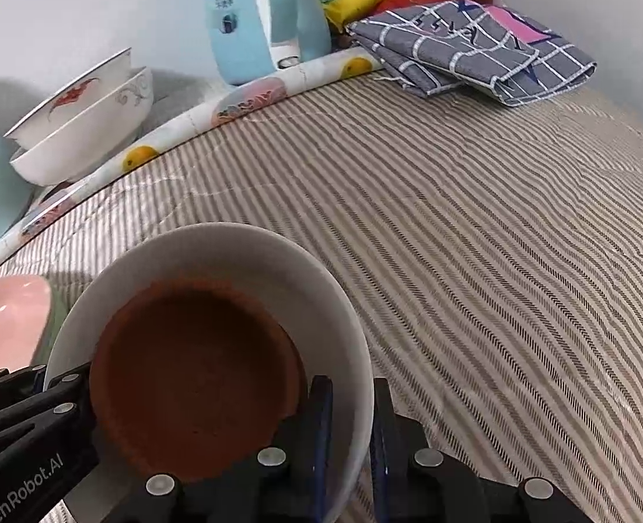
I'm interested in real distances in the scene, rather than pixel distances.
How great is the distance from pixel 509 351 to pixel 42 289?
0.297m

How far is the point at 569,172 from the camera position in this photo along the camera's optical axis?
235mm

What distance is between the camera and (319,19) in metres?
0.350

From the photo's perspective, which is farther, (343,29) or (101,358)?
(343,29)

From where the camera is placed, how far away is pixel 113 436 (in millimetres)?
95

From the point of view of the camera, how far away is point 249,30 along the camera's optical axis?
32.9cm

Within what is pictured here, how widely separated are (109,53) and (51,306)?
0.379 meters

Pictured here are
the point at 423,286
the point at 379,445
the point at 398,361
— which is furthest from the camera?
the point at 423,286

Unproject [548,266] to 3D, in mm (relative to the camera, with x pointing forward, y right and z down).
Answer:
(186, 136, 0)

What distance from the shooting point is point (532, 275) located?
184mm

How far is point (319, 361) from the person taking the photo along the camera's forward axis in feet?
0.374

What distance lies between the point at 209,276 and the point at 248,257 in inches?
0.83

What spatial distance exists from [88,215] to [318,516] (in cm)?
34.1

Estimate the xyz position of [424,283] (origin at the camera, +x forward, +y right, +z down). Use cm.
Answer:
(19.3, 5.7, 1.2)

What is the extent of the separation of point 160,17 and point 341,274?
17.61 inches

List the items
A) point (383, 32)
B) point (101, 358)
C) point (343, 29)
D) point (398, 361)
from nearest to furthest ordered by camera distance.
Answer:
point (101, 358), point (398, 361), point (383, 32), point (343, 29)

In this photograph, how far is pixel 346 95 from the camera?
1.123 ft

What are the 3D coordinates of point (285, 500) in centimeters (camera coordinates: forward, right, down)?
(6.3, -0.9, 5.0)

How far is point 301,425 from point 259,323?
0.136ft

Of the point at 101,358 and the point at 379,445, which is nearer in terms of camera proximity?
the point at 379,445

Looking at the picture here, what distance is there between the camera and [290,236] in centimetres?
22.9

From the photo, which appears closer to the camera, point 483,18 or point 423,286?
point 423,286

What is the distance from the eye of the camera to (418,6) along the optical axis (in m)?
0.338
